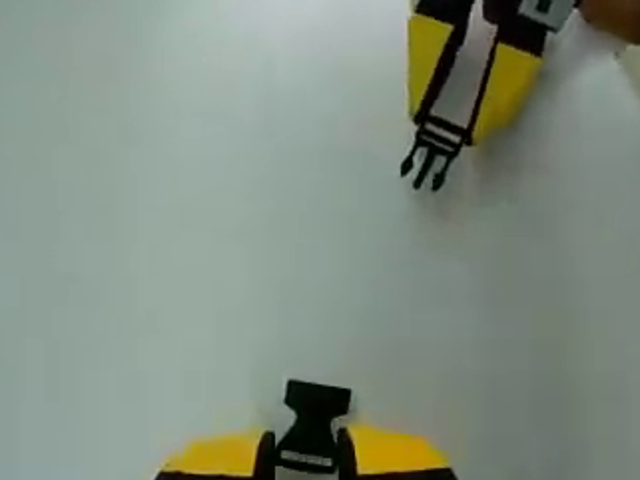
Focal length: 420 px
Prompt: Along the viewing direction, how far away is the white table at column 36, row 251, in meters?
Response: about 0.155 meters

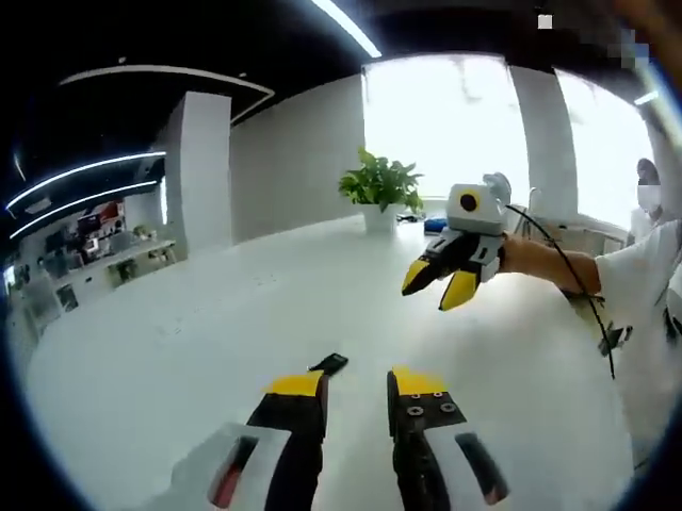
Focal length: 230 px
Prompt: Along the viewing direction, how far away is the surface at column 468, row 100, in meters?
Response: about 1.668 meters

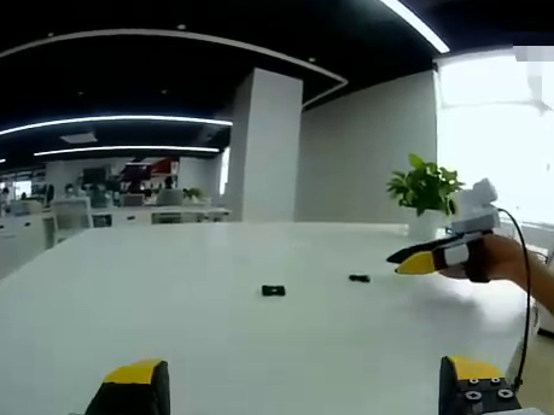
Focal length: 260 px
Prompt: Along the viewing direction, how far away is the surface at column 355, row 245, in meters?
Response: about 0.705 meters

